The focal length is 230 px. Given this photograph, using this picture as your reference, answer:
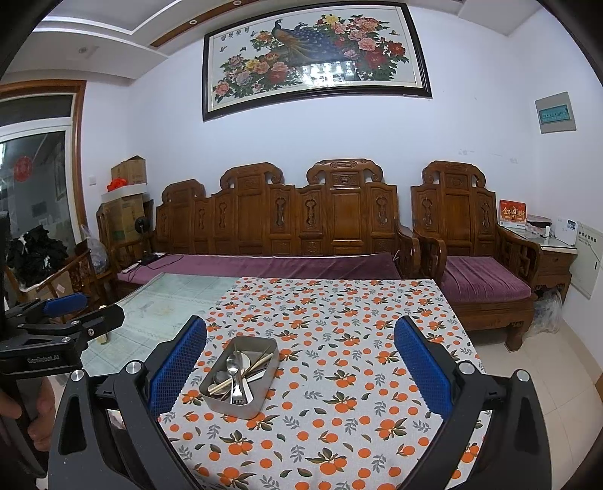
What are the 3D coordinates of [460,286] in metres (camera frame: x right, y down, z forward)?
(0.761, 0.150, 0.902)

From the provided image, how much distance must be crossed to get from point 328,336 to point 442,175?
4.499 ft

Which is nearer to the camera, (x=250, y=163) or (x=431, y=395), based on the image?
(x=431, y=395)

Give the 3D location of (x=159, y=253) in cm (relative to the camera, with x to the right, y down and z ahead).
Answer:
(-128.6, -0.7, 185.9)

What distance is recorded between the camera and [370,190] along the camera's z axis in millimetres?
1467

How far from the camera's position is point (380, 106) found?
4.294ft

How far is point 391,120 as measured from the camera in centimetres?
132.0

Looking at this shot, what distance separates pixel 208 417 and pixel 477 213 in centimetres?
180.4

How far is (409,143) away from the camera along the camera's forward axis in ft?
4.39

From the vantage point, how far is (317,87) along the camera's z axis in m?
1.35

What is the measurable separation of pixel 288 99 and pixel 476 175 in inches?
58.02

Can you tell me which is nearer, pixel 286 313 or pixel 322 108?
pixel 286 313

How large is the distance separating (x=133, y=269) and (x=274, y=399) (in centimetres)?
169.1

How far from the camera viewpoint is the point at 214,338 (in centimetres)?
62.0

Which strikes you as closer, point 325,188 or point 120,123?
point 325,188

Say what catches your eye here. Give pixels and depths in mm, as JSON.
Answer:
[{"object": "orange-print cloth", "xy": [358, 339], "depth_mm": 579}]

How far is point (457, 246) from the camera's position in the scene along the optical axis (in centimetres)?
133.7

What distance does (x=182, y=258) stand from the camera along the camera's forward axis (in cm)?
176.2
